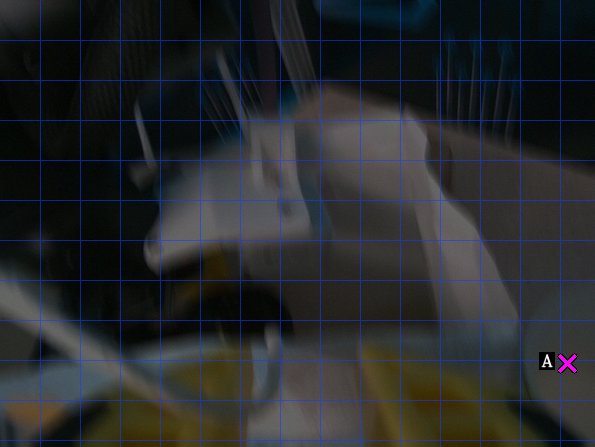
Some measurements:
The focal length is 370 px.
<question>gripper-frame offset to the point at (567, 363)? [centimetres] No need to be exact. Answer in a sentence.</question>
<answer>To bring the fingertips to the point at (567, 363), the gripper must move 16 cm right, 10 cm down and 9 cm forward.</answer>
